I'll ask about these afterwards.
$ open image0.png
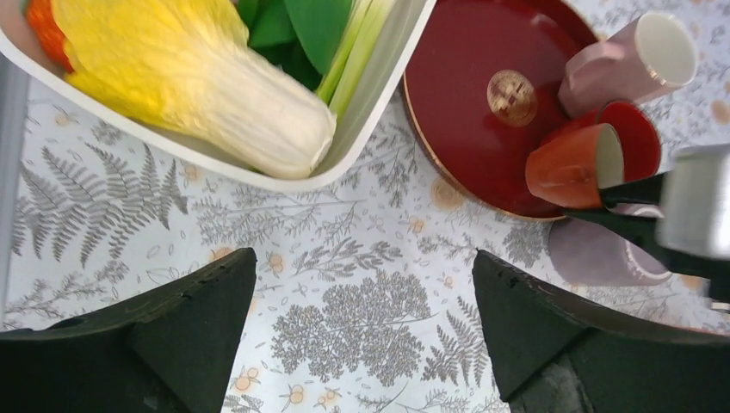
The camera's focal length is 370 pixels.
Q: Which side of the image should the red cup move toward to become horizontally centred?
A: Left.
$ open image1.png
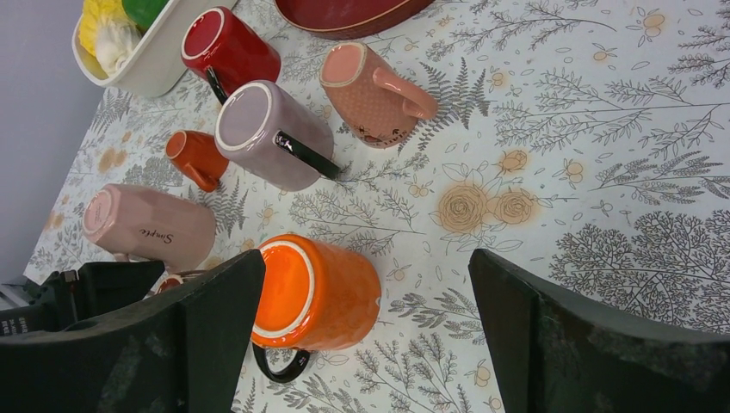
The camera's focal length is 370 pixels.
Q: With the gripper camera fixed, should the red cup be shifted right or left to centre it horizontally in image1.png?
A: Right.
